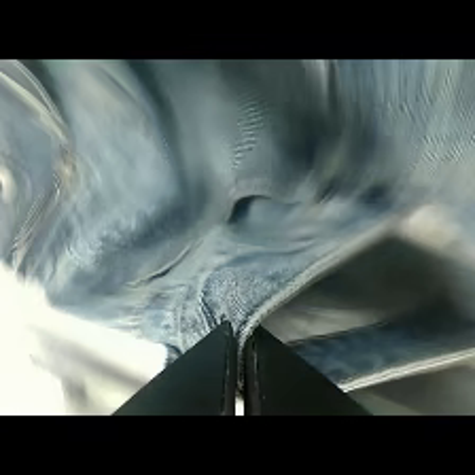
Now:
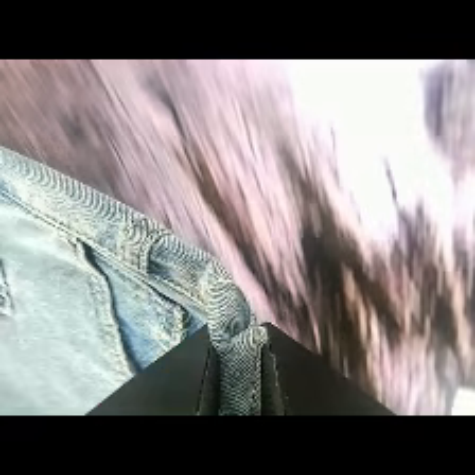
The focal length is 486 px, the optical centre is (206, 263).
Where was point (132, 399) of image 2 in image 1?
on the gripper
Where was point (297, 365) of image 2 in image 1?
on the gripper
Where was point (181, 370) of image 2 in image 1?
on the gripper
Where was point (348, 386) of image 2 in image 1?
on the gripper
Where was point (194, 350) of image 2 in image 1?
on the gripper
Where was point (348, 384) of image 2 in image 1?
on the gripper
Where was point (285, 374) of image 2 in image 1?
on the gripper
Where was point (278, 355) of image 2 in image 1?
on the gripper
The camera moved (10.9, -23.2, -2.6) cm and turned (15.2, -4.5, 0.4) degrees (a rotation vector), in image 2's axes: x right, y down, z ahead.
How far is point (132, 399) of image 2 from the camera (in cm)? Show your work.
Match in image 1: it moves with the camera, so can't triangulate
Estimated depth ≈ 10.5 cm
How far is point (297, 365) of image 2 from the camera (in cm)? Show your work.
Match in image 1: it moves with the camera, so can't triangulate
Estimated depth ≈ 12.9 cm
